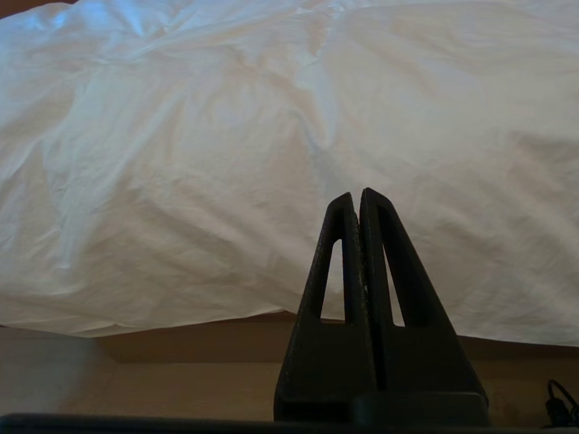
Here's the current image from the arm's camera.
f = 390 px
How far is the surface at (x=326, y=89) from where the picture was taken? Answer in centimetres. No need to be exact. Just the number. 44
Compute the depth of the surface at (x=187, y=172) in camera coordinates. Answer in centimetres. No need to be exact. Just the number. 43
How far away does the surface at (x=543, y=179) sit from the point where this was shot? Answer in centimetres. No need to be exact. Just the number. 36
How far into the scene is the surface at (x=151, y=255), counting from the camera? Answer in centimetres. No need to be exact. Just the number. 46
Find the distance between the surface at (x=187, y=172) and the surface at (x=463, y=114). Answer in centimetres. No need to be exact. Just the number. 29
